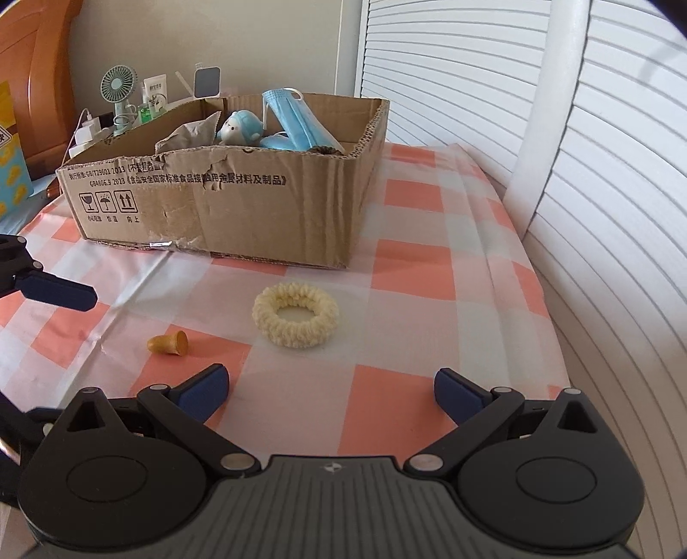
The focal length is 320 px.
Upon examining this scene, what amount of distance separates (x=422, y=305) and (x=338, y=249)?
0.06 m

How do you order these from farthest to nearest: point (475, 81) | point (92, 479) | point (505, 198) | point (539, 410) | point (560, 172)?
point (475, 81) > point (505, 198) > point (560, 172) > point (539, 410) > point (92, 479)

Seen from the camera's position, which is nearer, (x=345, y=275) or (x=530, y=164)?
(x=345, y=275)

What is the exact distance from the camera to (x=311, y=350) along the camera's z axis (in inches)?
6.59

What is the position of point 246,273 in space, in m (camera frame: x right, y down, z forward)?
(-0.058, -0.015, 0.208)

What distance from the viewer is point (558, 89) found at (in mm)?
199

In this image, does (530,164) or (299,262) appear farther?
(530,164)

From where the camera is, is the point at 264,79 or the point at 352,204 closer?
the point at 352,204

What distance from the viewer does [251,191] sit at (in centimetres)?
17.2

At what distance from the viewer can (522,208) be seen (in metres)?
0.30

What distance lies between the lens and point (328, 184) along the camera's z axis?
16.1 centimetres

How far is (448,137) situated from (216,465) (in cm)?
55.9

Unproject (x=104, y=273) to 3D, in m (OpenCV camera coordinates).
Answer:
(-0.180, -0.017, 0.206)

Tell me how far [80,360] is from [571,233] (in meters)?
0.40

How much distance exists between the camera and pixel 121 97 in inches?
22.13

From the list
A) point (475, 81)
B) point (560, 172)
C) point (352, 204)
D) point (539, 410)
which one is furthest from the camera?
point (475, 81)

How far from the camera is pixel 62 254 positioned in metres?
0.22

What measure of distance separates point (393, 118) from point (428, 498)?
77.1cm

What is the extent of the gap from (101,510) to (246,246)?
0.600 ft

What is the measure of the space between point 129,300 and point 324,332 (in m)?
0.14

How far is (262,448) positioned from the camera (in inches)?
5.01

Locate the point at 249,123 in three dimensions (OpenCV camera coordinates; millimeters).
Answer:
(-93, -191, 312)

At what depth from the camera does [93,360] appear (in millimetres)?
150
